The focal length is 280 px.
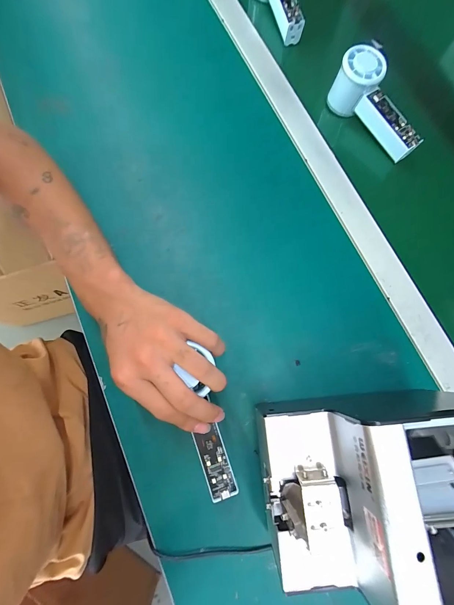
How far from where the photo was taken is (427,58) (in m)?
0.653

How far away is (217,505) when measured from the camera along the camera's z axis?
29.3cm

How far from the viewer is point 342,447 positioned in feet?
0.739

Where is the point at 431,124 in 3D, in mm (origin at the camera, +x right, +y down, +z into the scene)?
(531, -462, 720)

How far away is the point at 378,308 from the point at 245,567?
0.312 m

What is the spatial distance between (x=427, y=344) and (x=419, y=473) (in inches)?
7.10

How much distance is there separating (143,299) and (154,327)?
36 mm

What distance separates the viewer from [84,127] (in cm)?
104.7

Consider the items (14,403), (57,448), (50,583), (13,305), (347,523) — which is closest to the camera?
(347,523)

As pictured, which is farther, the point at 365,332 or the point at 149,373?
the point at 365,332

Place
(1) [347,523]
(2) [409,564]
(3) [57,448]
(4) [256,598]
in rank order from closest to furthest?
(2) [409,564]
(1) [347,523]
(4) [256,598]
(3) [57,448]

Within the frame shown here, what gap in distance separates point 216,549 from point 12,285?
752 mm

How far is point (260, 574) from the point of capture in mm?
273

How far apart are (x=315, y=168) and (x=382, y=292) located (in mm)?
187

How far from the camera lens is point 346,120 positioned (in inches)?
15.97

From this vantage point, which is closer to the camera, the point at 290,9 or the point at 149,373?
the point at 149,373

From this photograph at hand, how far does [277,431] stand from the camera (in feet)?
0.783

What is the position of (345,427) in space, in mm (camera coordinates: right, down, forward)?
(96, 101, 224)

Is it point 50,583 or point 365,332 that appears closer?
point 365,332

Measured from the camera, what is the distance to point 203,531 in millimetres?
283

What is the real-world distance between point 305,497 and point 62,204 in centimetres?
35.2

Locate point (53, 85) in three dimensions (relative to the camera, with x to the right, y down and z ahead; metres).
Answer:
(-0.575, -0.719, 0.919)

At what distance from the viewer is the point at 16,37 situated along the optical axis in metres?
0.811
